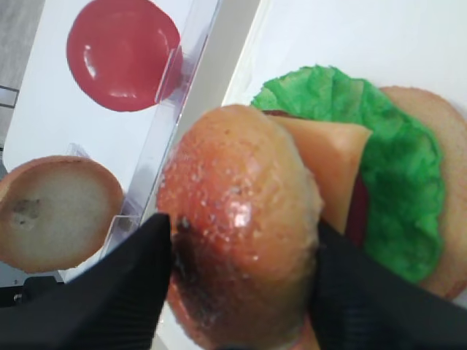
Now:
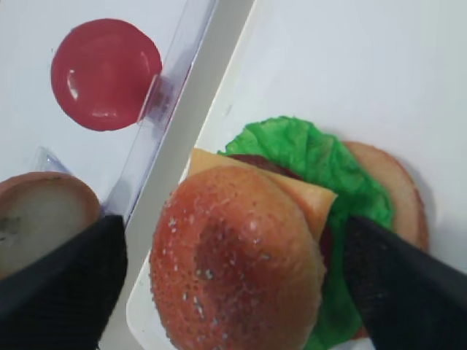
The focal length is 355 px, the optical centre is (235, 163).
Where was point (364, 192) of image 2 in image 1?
[404, 137]
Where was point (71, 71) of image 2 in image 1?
[87, 47]
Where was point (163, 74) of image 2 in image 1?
[182, 53]
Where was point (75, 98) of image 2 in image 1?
[93, 76]
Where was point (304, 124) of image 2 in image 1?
[329, 71]
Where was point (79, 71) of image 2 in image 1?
[95, 47]
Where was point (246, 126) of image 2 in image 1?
[265, 84]
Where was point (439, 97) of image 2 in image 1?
out of view
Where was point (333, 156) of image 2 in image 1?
[363, 101]
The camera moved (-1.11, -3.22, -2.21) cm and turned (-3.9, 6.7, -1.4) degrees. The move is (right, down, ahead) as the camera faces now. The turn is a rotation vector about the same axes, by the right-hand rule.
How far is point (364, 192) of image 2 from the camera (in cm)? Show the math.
In image 1: (404, 137)
Lens distortion: small
Corrected for the turn = (404, 137) rotated by (3.9, -6.7, 1.4) degrees = (357, 118)
Parallax in y = 118 - 192 = -74 px
Pixels from centre = 118 - 163 = -45 px
Depth = (focal length * move down - pixels from centre * move ahead) / parallax = (355 * (-3.22) - (-45) * (-2.21)) / (-74) = (-1143.1 - 99.45) / (-74) = -1242.55 / (-74) = 16.8 cm
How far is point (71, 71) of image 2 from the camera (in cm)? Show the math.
In image 1: (87, 47)
Lens distortion: small
Corrected for the turn = (87, 47) rotated by (3.9, -6.7, 1.4) degrees = (34, 7)
Parallax in y = 7 - 71 = -64 px
Pixels from centre = 7 - 163 = -156 px
Depth = (focal length * move down - pixels from centre * move ahead) / parallax = (355 * (-3.22) - (-156) * (-2.21)) / (-64) = (-1143.1 - 344.76) / (-64) = -1487.86 / (-64) = 23.2 cm
